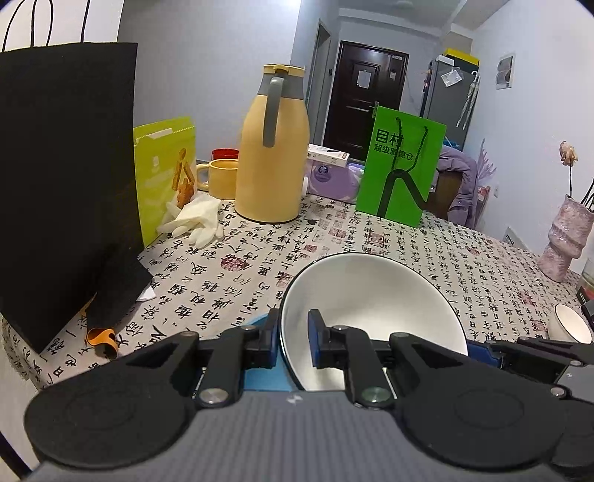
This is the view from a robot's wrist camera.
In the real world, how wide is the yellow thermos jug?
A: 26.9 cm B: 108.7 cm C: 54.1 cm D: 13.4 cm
D
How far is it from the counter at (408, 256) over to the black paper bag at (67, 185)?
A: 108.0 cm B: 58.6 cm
B
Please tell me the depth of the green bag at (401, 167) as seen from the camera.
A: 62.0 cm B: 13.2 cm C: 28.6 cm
A
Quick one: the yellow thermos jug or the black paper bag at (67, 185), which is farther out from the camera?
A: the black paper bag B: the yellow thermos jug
B
